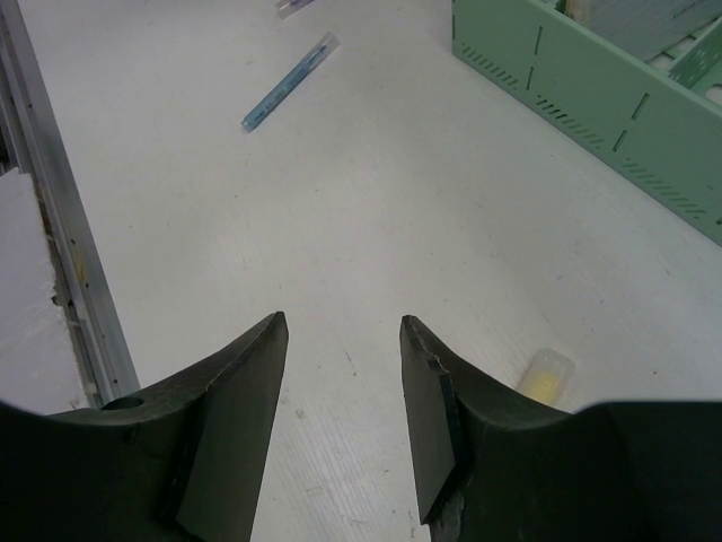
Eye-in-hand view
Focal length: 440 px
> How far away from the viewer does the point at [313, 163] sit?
Maybe 37.4 centimetres.
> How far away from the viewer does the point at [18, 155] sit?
Maybe 45.1 centimetres.
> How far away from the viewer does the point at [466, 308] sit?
Maybe 31.2 centimetres.
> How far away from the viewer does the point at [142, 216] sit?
Maybe 39.2 centimetres.
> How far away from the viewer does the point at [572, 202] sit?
Maybe 32.0 centimetres.
